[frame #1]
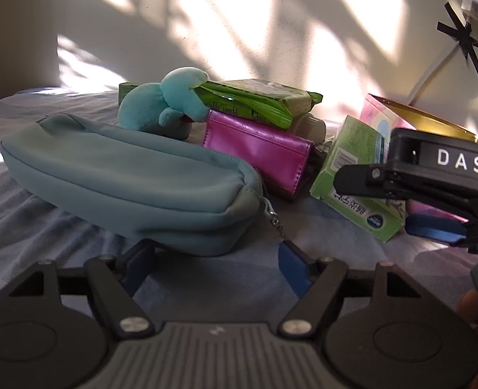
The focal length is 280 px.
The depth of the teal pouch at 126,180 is 16 centimetres.
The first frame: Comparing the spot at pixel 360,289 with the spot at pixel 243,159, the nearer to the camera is the spot at pixel 360,289.
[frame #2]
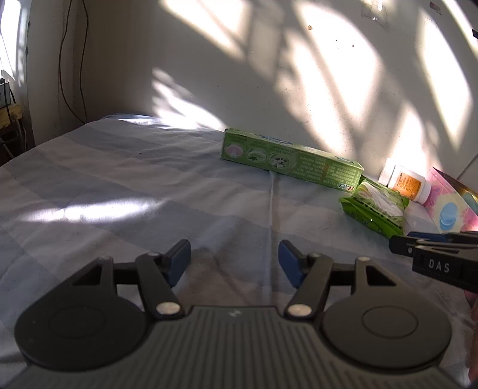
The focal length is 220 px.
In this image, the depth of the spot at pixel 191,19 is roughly 30 centimetres.
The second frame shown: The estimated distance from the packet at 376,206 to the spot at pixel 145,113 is 45 centimetres.
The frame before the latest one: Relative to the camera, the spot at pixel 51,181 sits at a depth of 15 centimetres.
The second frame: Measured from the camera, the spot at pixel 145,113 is 43 centimetres away.
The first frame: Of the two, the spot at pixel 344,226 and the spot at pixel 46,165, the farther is the spot at pixel 344,226.
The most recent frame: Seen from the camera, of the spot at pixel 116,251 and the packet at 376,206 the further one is the packet at 376,206.
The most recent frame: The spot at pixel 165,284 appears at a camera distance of 7 centimetres.
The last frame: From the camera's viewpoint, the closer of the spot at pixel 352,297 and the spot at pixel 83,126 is the spot at pixel 352,297.
